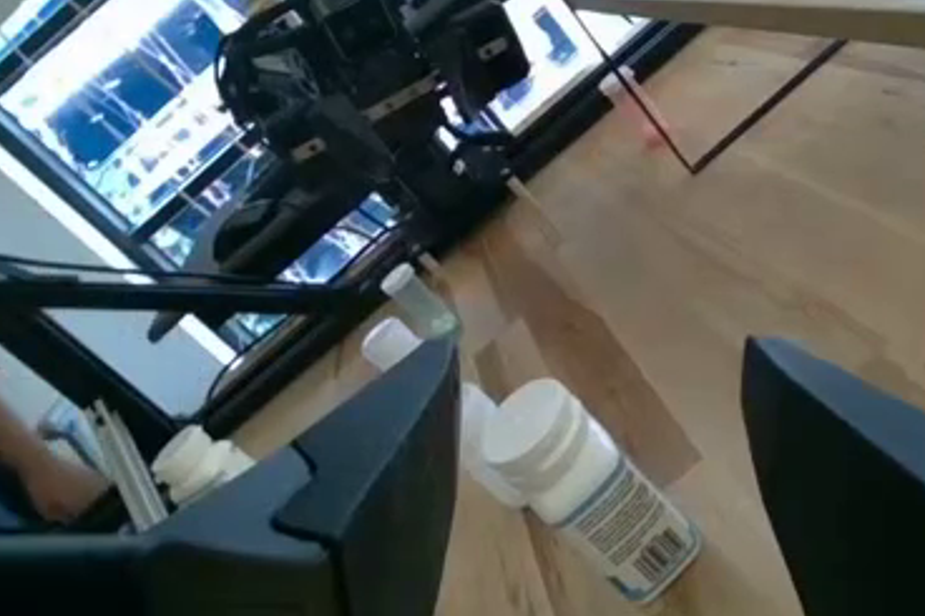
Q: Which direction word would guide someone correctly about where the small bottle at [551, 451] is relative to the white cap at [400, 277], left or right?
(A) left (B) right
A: B
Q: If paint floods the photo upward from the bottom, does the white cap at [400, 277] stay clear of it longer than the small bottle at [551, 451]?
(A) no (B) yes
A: B
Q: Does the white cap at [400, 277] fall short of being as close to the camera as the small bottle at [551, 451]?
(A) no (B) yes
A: B
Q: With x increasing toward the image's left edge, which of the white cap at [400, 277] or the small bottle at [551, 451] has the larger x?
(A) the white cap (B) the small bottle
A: A
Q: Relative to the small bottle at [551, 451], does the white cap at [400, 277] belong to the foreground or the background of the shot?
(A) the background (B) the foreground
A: A
